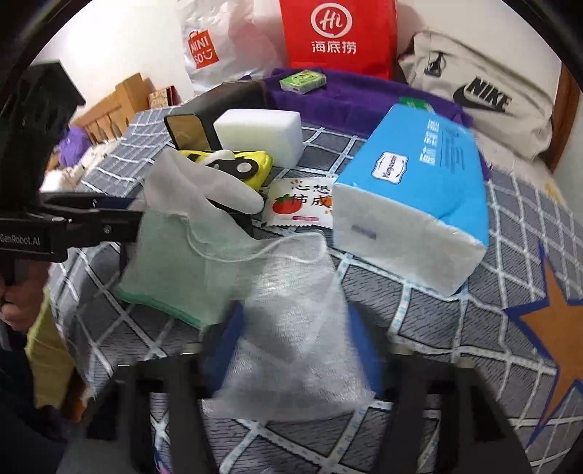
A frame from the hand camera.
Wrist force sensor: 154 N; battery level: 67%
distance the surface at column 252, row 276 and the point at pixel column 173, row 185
about 75 mm
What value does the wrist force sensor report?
It reports 154 N.
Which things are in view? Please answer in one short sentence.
In view are a patterned cloth, several bags, a few boxes, a white block, a printed card, pale sheer material and black equipment.
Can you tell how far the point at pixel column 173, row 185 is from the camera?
about 114 mm
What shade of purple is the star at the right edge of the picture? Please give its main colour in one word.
Orange.
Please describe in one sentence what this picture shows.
The picture shows a table covered with a dark patterned cloth, on which bags, boxes and pale, sheer material are placed, with black equipment at the left and blurred dark jaws at the bottom edge.
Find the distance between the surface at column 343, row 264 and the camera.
about 139 mm
